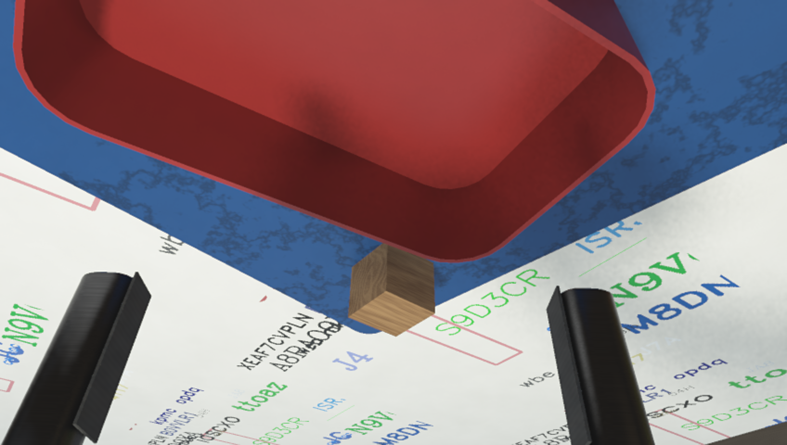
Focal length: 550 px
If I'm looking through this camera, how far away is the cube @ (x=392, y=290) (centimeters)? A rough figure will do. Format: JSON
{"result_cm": 32}
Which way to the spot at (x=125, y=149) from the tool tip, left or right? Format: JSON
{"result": "left"}
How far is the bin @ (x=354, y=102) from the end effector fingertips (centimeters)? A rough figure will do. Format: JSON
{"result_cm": 15}
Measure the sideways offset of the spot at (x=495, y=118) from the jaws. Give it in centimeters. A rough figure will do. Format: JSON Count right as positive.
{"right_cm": 6}
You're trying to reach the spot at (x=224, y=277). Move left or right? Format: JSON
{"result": "left"}
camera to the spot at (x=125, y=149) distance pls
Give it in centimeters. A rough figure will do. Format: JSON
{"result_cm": 29}
